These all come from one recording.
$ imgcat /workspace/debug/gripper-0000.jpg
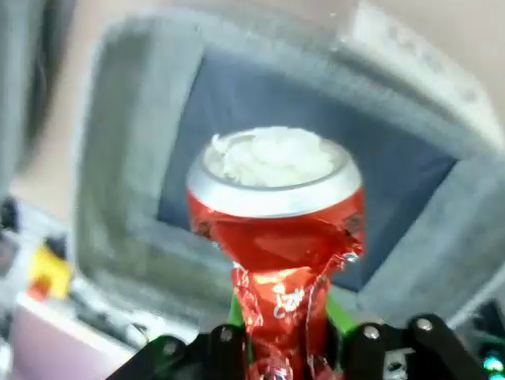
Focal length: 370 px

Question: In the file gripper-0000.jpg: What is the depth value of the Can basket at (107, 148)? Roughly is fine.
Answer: 253 millimetres.

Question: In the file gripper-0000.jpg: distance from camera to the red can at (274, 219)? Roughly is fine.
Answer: 111 millimetres.

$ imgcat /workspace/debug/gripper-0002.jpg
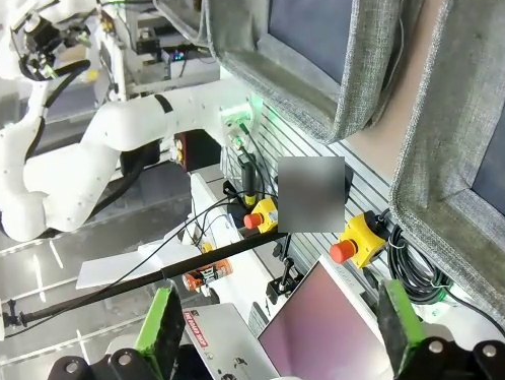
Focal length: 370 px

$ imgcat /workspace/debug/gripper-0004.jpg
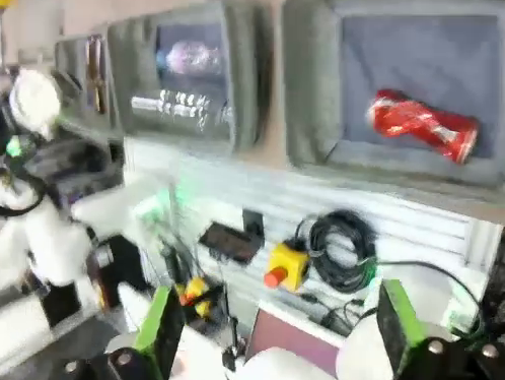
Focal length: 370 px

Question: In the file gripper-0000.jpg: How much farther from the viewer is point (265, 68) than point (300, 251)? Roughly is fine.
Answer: 130 millimetres.

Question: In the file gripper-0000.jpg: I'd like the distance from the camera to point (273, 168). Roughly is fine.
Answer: 118 millimetres.

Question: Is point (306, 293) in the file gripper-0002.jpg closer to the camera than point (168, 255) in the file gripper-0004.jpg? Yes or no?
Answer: Yes.

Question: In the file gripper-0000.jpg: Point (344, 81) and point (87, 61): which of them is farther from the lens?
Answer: Point (87, 61).

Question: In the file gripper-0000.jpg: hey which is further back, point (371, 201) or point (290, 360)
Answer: Point (371, 201).

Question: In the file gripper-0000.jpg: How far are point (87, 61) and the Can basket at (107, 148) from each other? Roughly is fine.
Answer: 76 millimetres.

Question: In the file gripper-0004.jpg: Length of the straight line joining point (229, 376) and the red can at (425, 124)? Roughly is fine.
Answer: 844 millimetres.

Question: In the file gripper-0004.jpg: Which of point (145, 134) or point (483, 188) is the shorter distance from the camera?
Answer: Point (483, 188).

